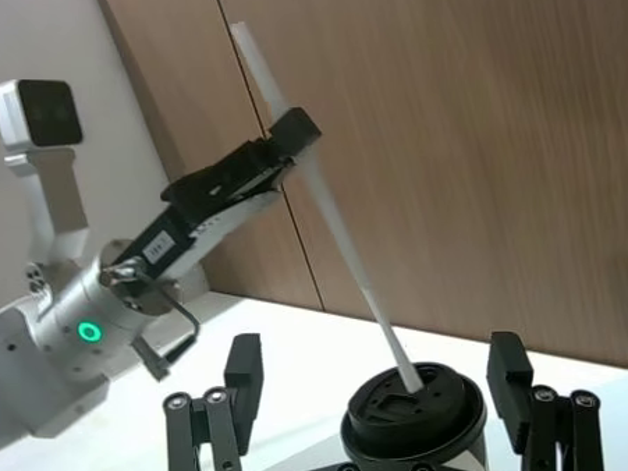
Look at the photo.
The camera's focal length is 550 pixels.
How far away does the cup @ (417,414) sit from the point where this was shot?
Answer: 0.300 m.
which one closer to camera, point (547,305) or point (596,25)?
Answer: Point (596,25).
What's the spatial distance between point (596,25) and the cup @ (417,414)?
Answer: 0.270 m.
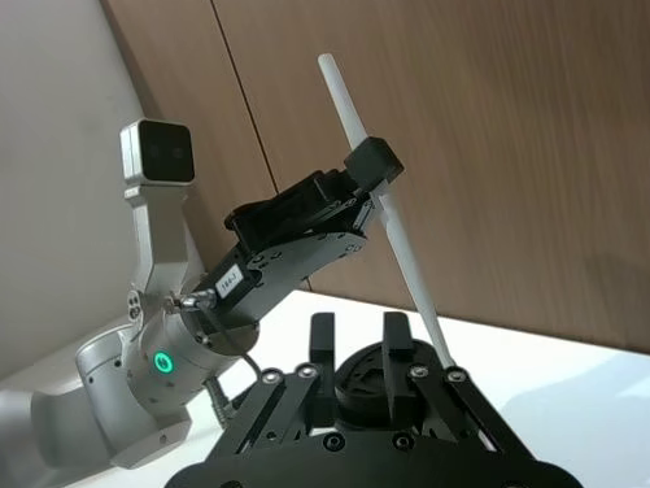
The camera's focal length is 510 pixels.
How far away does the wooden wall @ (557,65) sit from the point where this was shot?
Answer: 0.362 m.
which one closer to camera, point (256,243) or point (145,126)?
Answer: Point (256,243).
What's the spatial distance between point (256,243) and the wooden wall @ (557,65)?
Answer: 0.263 m.
